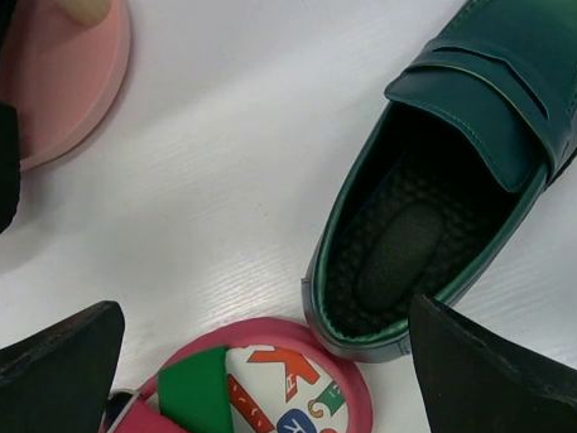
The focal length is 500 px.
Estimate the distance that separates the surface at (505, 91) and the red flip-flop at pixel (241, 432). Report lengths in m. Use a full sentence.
Going straight from the surface at (505, 91) to the red flip-flop at pixel (241, 432) covers 0.229 m.

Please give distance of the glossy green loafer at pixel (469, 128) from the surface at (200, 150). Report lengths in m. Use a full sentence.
Going straight from the glossy green loafer at pixel (469, 128) to the surface at (200, 150) covers 0.190 m.

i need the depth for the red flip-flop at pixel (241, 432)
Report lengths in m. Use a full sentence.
In this image, the depth of the red flip-flop at pixel (241, 432) is roughly 0.284 m.

